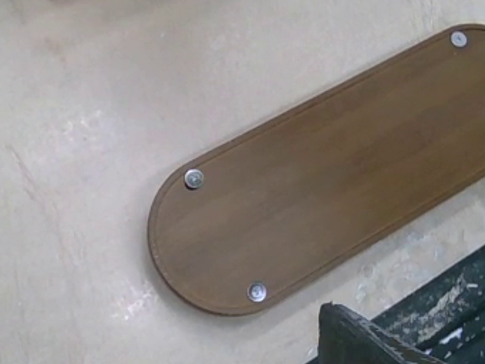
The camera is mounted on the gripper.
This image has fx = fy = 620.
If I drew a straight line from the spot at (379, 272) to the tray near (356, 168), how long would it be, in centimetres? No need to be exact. roughly 7 cm
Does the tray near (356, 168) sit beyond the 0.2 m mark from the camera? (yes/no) yes
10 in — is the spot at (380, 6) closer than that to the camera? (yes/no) no
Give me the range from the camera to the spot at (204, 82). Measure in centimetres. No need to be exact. roughly 43 cm
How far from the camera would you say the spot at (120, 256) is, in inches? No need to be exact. roughly 15 in
